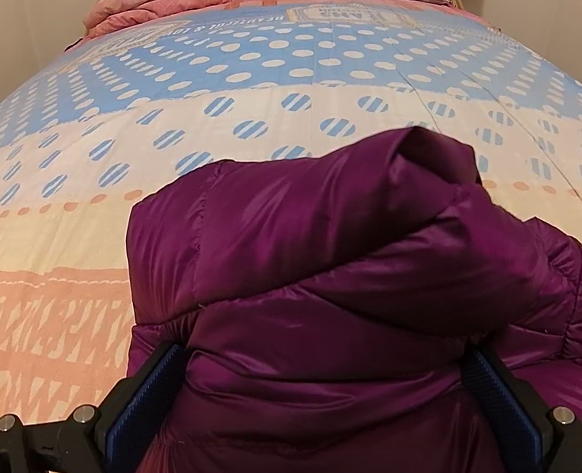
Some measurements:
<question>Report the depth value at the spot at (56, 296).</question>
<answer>16.2 centimetres or so.</answer>
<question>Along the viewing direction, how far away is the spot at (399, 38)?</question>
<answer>Maybe 48.4 centimetres.</answer>
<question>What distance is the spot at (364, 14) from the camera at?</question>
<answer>The spot at (364, 14) sits about 65.8 centimetres away.</answer>
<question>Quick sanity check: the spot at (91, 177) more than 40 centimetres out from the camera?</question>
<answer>no</answer>
